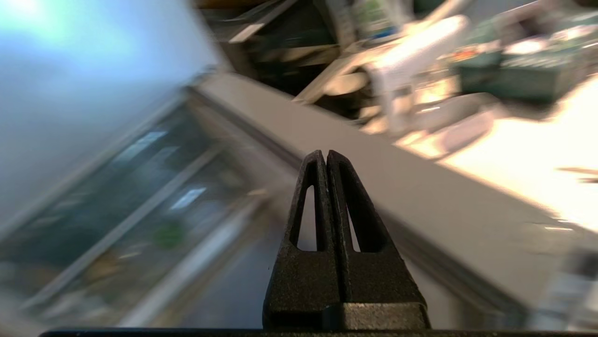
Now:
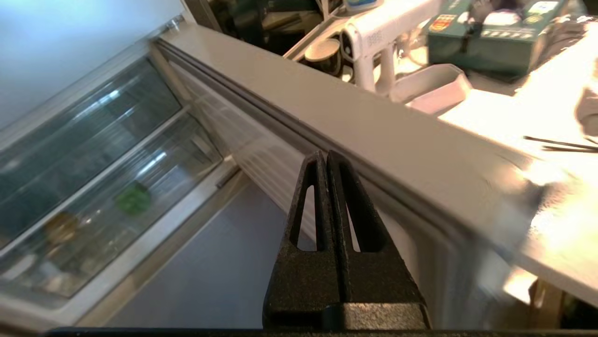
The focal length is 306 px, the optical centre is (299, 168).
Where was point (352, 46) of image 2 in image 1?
[371, 81]
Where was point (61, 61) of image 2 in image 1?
[108, 113]
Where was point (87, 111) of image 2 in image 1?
[126, 152]
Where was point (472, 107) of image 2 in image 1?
[501, 136]
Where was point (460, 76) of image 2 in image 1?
[485, 106]
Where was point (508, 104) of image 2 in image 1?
[540, 133]
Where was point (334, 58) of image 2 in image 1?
[356, 92]
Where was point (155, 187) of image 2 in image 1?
[188, 220]
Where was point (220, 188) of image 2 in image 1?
[249, 220]
